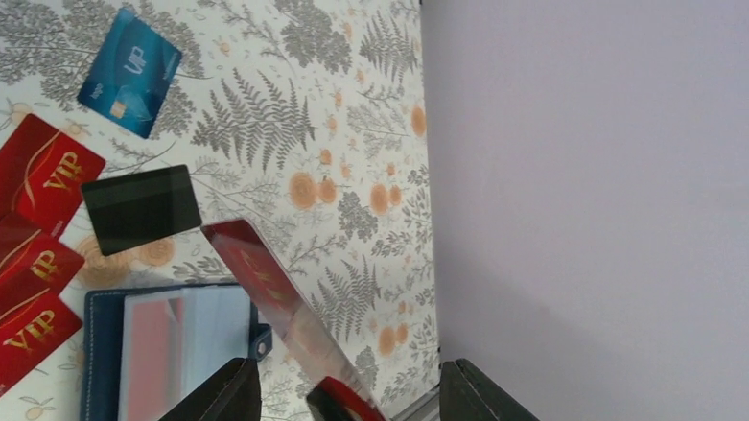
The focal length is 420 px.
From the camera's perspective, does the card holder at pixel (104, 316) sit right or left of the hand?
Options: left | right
left
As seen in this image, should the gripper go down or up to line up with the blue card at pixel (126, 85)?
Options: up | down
up
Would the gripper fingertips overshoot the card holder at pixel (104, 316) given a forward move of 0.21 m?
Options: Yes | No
Yes
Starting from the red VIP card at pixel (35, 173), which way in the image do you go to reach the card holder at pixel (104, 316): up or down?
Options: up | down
down
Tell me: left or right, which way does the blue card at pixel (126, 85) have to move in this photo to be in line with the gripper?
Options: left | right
right
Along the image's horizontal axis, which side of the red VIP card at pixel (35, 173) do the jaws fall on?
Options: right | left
right
